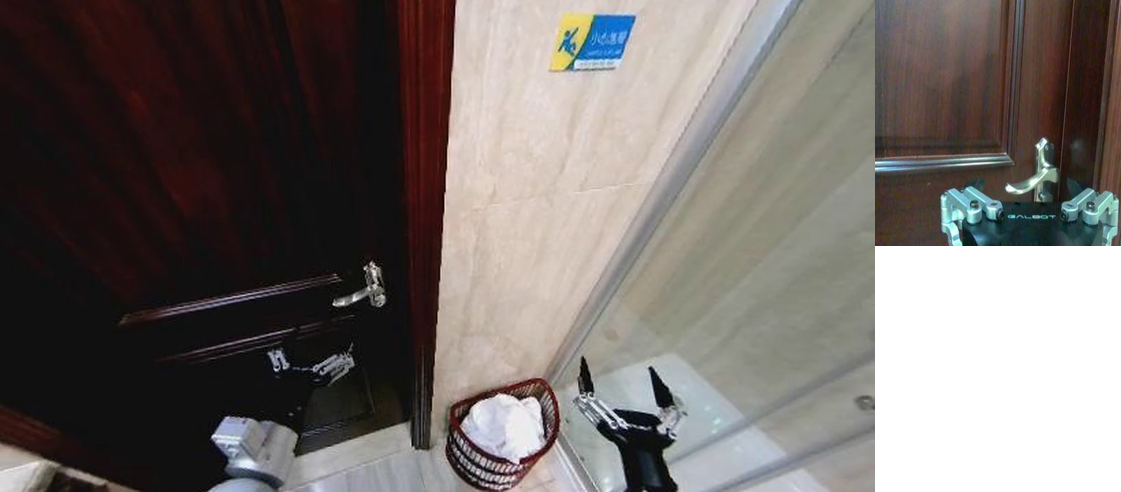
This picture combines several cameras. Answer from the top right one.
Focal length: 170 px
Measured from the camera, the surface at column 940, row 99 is 12.4 inches away.
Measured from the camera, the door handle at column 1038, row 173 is 13.2 inches away.
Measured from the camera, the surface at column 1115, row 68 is 11.0 inches away.
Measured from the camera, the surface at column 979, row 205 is 5.2 inches away.
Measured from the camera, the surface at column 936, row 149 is 12.7 inches away.
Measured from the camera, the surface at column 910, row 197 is 12.5 inches away.
